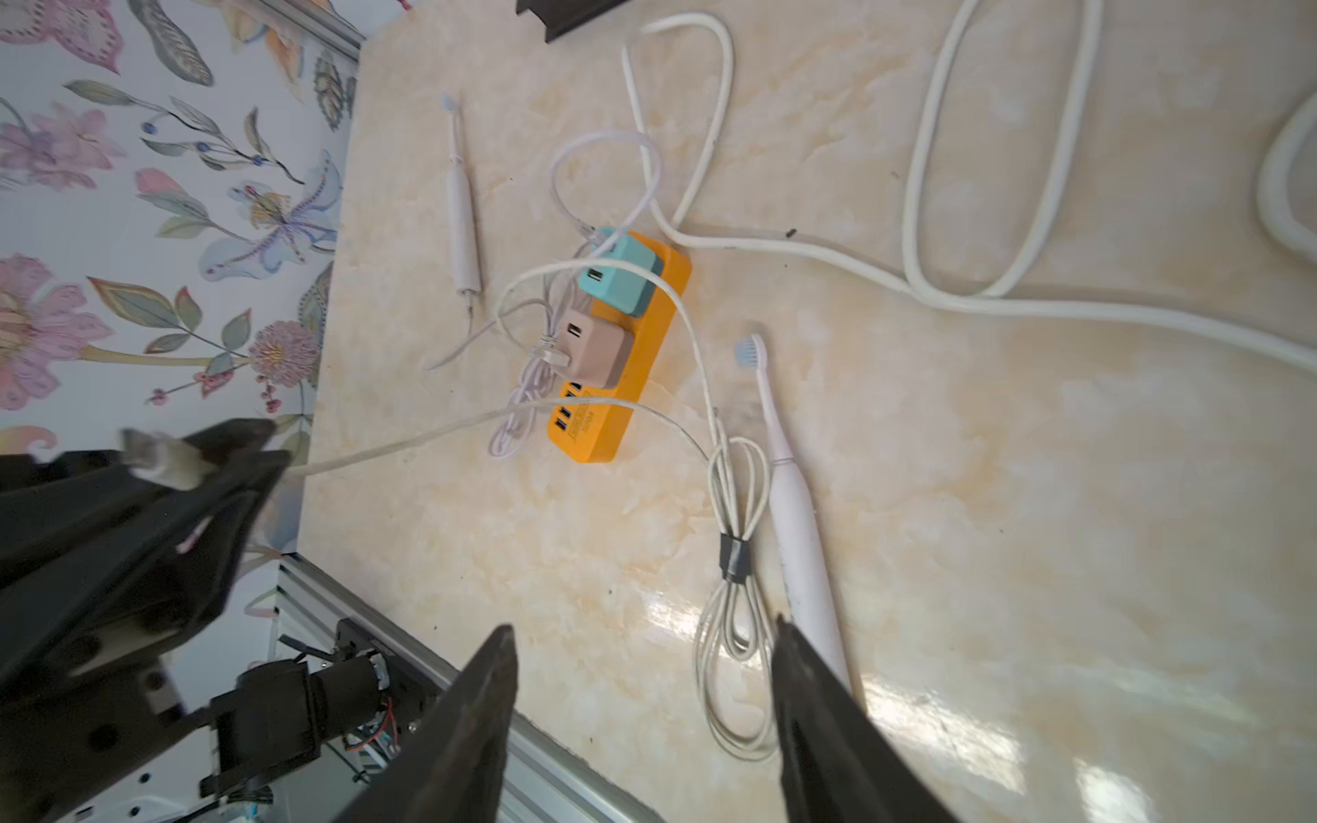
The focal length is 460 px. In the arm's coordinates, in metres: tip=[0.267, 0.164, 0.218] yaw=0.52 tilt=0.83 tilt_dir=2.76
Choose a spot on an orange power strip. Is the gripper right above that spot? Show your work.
Orange power strip: at (587, 430)
Spot straight below the gripper: (847, 540)
Offset right in the picture ≈ -0.166 m
Offset up in the picture ≈ 0.063 m
Picture right, in the arm's axes = (cos(yaw), sin(yaw)) = (cos(0.52), sin(0.52)) = (0.868, 0.497)
Picture up, in the arm's axes = (-sin(yaw), cos(yaw)) = (-0.497, 0.868)
Move = offset right * picture right + offset up * picture up = -0.166 * (0.868, 0.497) + 0.063 * (-0.497, 0.868) = (-0.175, -0.028) m
New position = tip + move = (0.267, 0.164) + (-0.175, -0.028) = (0.092, 0.136) m
Distance to move = sqrt((-0.175)^2 + (-0.028)^2) = 0.177 m
Lined up (within 0.02 m)? 0.177 >= 0.02, so no
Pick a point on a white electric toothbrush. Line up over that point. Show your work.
White electric toothbrush: at (464, 258)
Spot straight below the gripper: (847, 540)
Offset right in the picture ≈ -0.340 m
Offset up in the picture ≈ 0.231 m
Picture right, in the arm's axes = (cos(yaw), sin(yaw)) = (cos(0.52), sin(0.52)) = (0.868, 0.497)
Picture up, in the arm's axes = (-sin(yaw), cos(yaw)) = (-0.497, 0.868)
Move = offset right * picture right + offset up * picture up = -0.340 * (0.868, 0.497) + 0.231 * (-0.497, 0.868) = (-0.410, 0.032) m
New position = tip + move = (0.267, 0.164) + (-0.410, 0.032) = (-0.143, 0.196) m
Distance to move = sqrt((-0.410)^2 + 0.032^2) = 0.411 m
Already lined up (within 0.02 m)? 0.411 >= 0.02, so no
